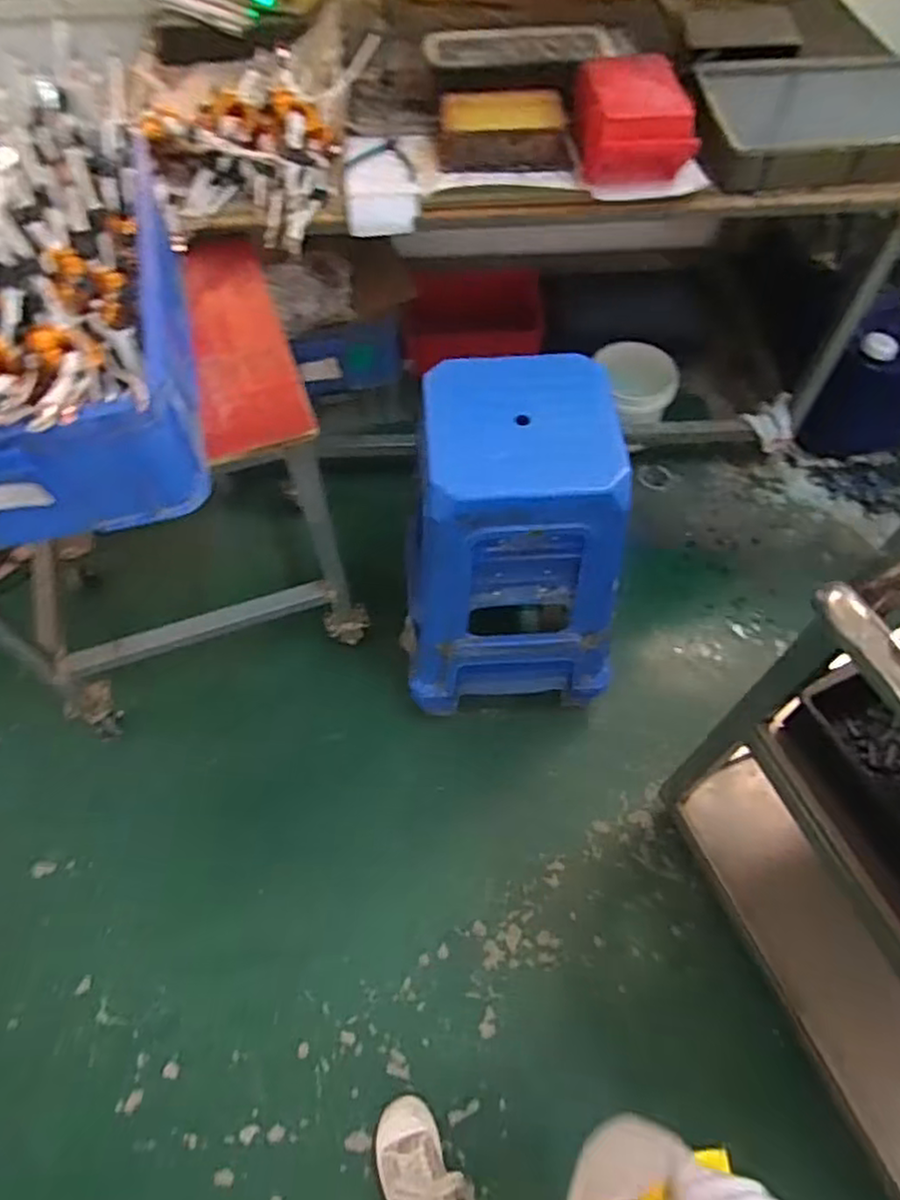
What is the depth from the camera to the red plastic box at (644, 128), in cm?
114.8
